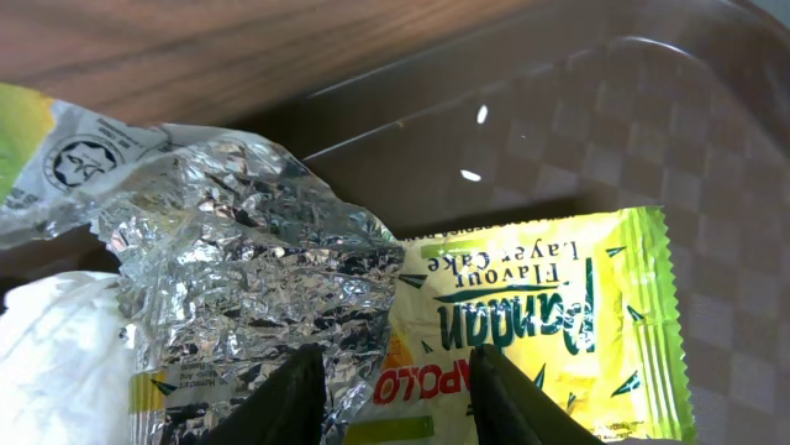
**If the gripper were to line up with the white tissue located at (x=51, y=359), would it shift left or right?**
left

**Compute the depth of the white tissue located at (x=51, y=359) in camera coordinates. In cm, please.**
8.6 cm

